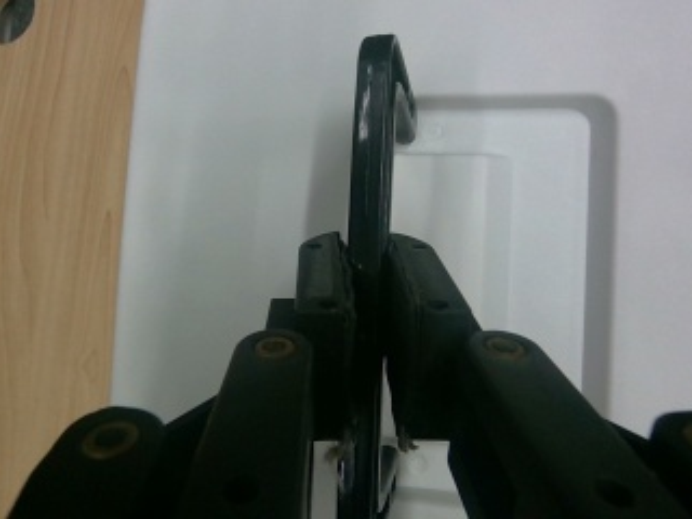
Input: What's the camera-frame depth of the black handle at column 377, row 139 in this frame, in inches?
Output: 3.8 inches
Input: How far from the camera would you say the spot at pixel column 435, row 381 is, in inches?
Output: 3.2 inches
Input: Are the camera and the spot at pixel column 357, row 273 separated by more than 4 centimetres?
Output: yes
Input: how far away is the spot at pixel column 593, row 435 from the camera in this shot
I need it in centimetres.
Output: 5.8 centimetres
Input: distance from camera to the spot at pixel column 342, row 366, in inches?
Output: 3.2 inches
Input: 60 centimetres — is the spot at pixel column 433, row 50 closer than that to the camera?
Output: yes
